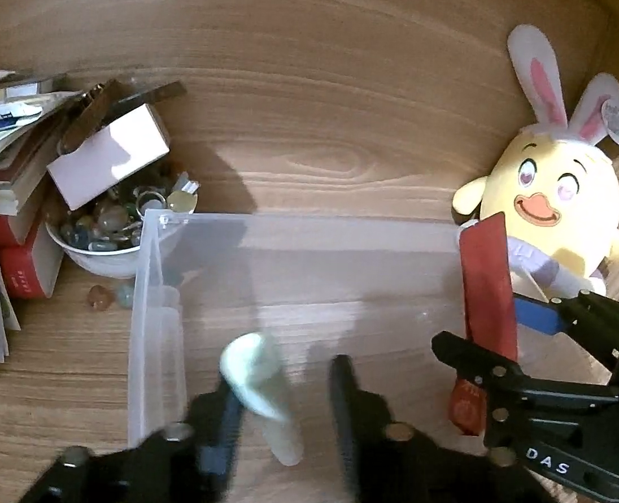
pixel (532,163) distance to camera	27 cm
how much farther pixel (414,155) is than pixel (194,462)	25 cm
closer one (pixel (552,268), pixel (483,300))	pixel (483,300)
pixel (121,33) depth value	18 cm
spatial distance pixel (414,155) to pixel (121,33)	28 cm
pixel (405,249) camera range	24 cm
